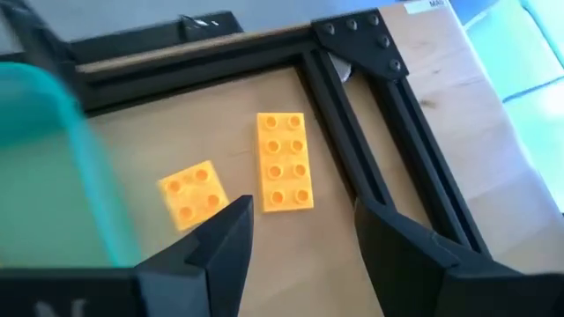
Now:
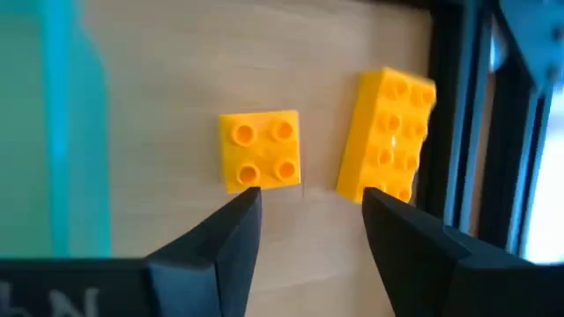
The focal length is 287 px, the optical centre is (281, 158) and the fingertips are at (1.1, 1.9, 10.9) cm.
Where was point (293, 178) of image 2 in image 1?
[219, 204]
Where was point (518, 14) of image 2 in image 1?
[342, 42]
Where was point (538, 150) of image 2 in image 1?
[420, 118]
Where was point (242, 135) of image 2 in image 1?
[173, 187]
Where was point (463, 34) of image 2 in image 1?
[310, 70]
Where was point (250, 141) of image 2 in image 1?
[180, 190]
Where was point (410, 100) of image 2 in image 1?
[282, 127]
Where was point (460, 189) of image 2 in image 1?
[370, 176]
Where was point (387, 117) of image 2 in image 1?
[267, 144]
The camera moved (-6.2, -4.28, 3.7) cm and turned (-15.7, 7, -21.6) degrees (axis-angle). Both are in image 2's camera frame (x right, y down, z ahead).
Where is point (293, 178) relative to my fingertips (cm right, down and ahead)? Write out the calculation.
Same point in image 1: (219, 204)
Lens distortion: small
With the camera's turn undone = (219, 204) rotated by (15.7, -7, 21.6) degrees = (183, 93)
Shift in x = 183 − 293 = -110 px
Pixels from centre = 183 − 281 = -98 px
Depth = (focal length × move right − pixels from centre × move ahead) / shift = (287 × (-6.2) − (-98) × 3.7) / (-110) = (-1779.4 − (-362.6)) / (-110) = -1416.8 / (-110) = 12.9 cm
Right of the camera = (x − centre x) × depth / focal length = (293 − 281) × 12.9 / 287 = 0.5 cm
Down from the camera = (y − centre y) × depth / focal length = (178 − 158) × 12.9 / 287 = 0.9 cm
From the fingertips = (right, down, depth) − fingertips = (0.5, 0.9, 12.9) − (1.1, 1.9, 10.9) = (-0.6, -1.0, 2.0) cm
Is that point where the fingertips would close? no
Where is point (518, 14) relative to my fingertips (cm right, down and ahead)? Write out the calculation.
Same point in image 1: (342, 42)
Lens distortion: small
With the camera's turn undone = (342, 42) rotated by (15.7, -7, 21.6) degrees = (372, -26)
Shift in x = 372 − 518 = -146 px
Pixels from centre = 372 − 281 = 91 px
Depth = (focal length × move right − pixels from centre × move ahead) / shift = (287 × (-6.2) − 91 × 3.7) / (-146) = (-1779.4 − 336.7) / (-146) = -2116.1 / (-146) = 14.5 cm
Right of the camera ≈ 12.2 cm
Down from the camera ≈ -7.4 cm
From the fingertips = (right, down, depth) − fingertips = (12.2, -7.4, 14.5) − (1.1, 1.9, 10.9) = (11.1, -9.3, 3.6) cm
Is that point where the fingertips would close? no
